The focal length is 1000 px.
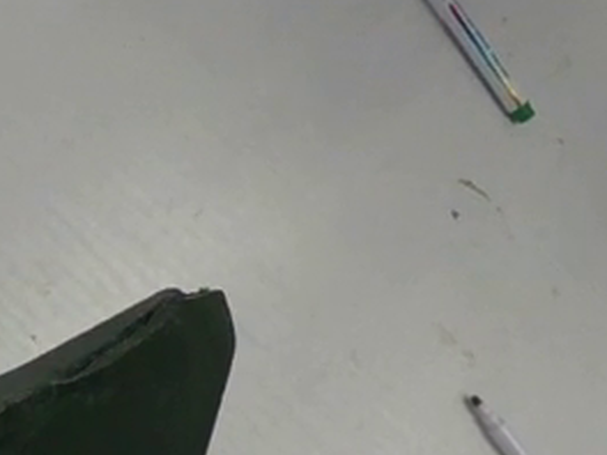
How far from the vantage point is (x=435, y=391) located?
0.406m

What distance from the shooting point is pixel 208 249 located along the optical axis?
381 mm

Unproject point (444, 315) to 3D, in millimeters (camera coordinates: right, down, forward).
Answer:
(59, 37, 415)

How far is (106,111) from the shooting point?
0.376m

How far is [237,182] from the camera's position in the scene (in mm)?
390

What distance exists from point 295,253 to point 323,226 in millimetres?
16

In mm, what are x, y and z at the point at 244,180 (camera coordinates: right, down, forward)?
(-20, -18, 391)

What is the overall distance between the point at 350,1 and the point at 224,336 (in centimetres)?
29.2

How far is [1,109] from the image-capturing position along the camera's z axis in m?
0.362

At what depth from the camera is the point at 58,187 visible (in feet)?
1.198

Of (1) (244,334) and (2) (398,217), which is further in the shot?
(2) (398,217)

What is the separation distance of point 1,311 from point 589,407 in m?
0.245

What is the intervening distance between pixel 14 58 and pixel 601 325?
26.8 cm

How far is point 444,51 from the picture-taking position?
1.438ft

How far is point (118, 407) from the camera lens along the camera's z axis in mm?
116

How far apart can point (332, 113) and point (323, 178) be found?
0.028 meters

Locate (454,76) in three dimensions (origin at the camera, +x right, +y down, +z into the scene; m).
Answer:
(0.067, -0.067, 0.438)

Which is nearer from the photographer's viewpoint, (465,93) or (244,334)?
(244,334)

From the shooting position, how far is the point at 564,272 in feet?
1.453

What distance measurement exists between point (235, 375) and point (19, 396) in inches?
10.74
